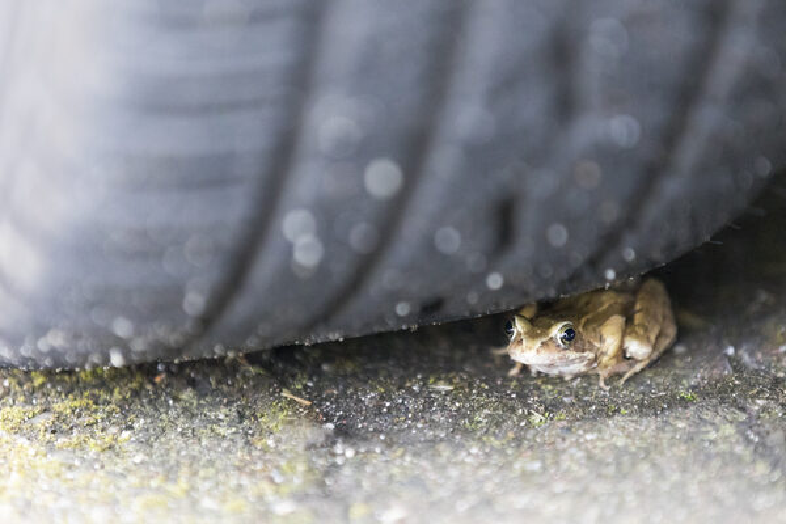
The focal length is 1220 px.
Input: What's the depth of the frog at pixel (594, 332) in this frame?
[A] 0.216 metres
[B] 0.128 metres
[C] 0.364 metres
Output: [C]
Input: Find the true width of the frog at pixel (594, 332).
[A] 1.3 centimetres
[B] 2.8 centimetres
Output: [B]
